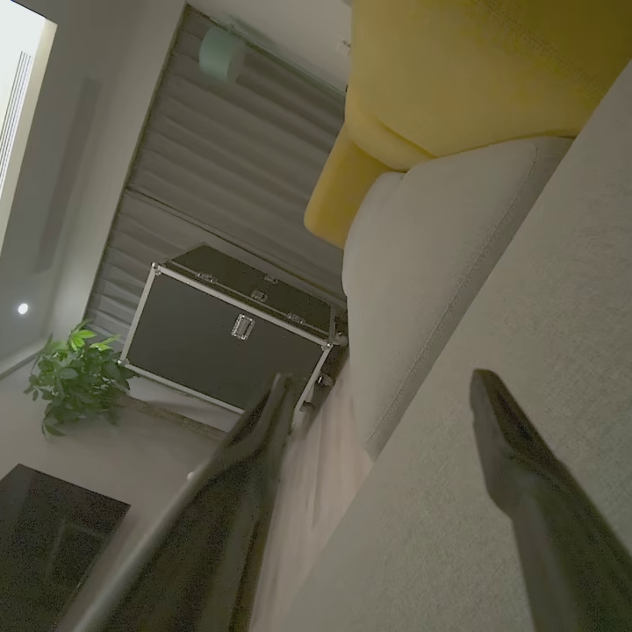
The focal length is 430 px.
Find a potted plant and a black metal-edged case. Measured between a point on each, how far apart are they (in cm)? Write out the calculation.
Potted plant: at (74, 377), depth ≈ 305.0 cm
Black metal-edged case: at (226, 343), depth ≈ 274.6 cm
Difference in the image plane ≈ 122.8 cm
Depth difference = 305.0 − 274.6 = 30.4 cm
Distance = √(difference in the image plane² + depth difference²) = √(122.8² + 30.4²) = 126.5 cm
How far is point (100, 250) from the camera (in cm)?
354.5
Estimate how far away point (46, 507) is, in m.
2.446
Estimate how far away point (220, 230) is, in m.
3.577
